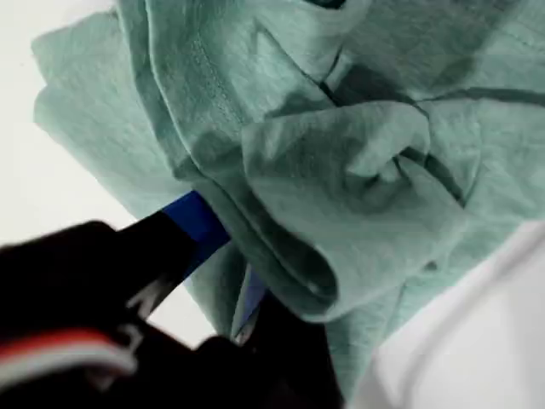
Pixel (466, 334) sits 162 mm from the camera.
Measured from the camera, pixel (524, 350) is 153 mm away.
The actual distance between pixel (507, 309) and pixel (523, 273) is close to 15 mm.
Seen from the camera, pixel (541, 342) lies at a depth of 150 mm.
